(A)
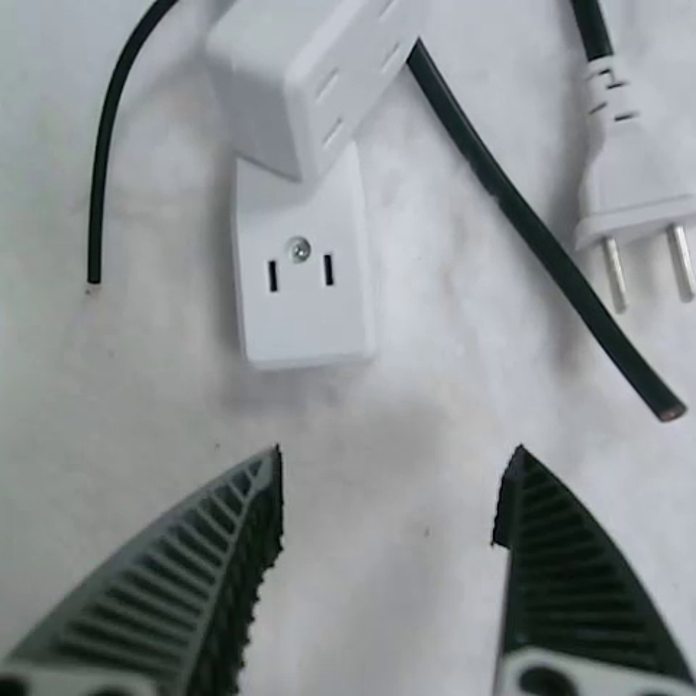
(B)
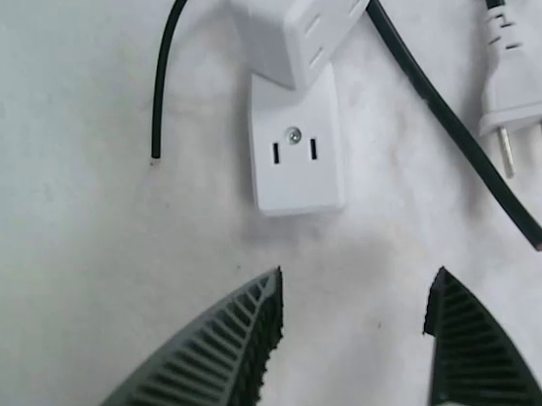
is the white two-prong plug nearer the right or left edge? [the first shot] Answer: right
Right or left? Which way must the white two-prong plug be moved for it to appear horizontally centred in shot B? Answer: left
